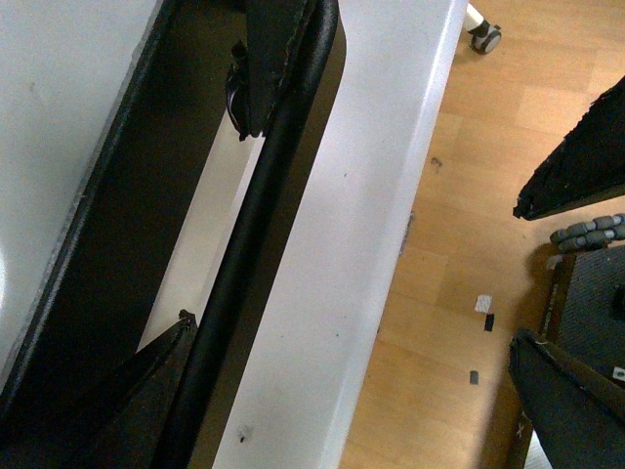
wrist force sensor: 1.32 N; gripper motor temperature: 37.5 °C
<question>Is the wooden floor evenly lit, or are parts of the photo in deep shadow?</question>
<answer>The floor is fairly well lit, but the black parts around it are very dark with little detail.</answer>
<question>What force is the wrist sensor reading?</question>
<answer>1.32 N</answer>
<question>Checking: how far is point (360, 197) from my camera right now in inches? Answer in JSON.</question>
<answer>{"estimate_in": 9.8}</answer>
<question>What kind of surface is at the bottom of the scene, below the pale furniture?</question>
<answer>A light brown wooden floor</answer>
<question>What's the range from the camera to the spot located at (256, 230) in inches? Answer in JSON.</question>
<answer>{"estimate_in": 3.2}</answer>
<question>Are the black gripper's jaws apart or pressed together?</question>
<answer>The jaws are apart, with a wide gap between them.</answer>
